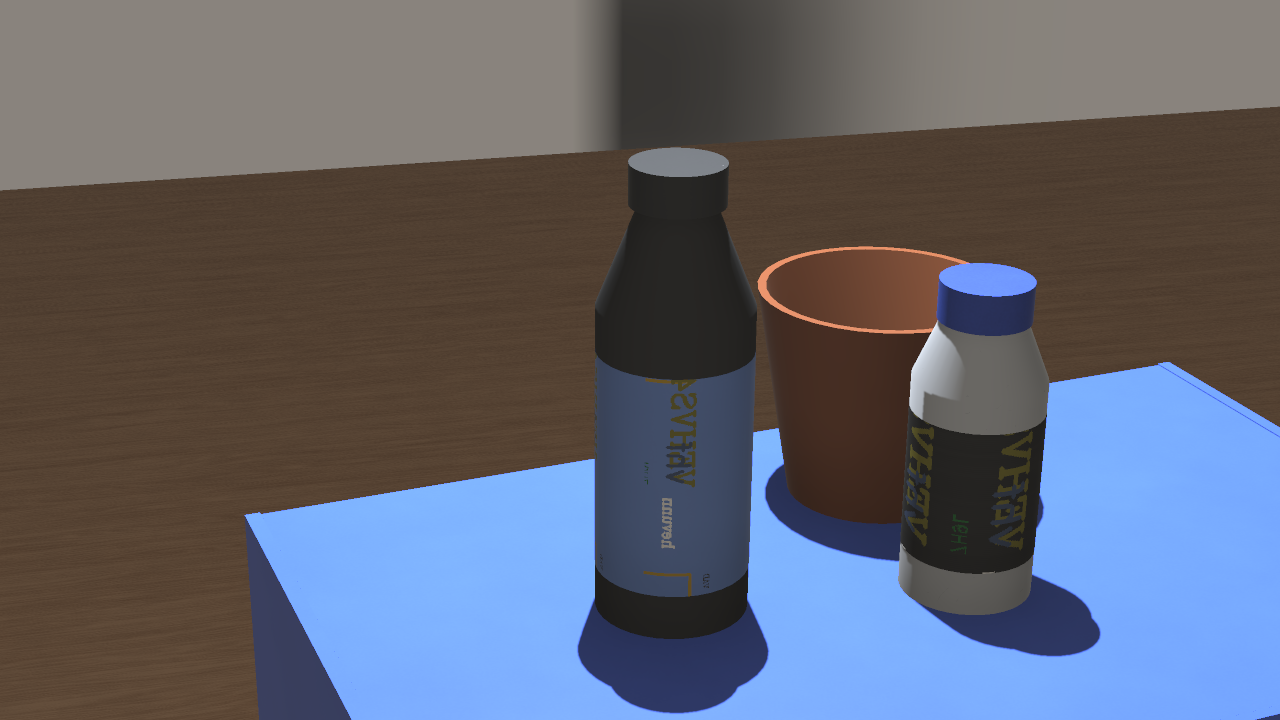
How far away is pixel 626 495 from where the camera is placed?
632 mm

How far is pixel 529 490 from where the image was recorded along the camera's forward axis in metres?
0.74

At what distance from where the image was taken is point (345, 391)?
13.586ft

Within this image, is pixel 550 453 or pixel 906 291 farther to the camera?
pixel 550 453

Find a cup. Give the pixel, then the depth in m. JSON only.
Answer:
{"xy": [848, 371], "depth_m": 0.691}

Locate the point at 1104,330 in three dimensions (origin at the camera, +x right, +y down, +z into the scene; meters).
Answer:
(1.011, -0.064, 4.490)

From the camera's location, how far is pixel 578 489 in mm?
744

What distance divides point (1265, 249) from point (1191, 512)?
14.683 feet

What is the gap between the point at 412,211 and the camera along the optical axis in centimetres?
520.5

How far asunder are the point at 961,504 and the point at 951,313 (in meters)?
0.06

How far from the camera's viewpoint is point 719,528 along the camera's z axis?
0.64m

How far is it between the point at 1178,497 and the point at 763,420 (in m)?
3.29

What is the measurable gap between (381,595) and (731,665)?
12.0cm

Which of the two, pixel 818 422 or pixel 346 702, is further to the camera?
pixel 818 422

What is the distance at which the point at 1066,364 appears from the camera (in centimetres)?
430.8

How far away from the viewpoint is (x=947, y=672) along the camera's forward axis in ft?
2.06

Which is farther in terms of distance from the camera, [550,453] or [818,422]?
[550,453]

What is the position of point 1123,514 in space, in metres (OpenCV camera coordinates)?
(0.171, 0.055, 0.730)
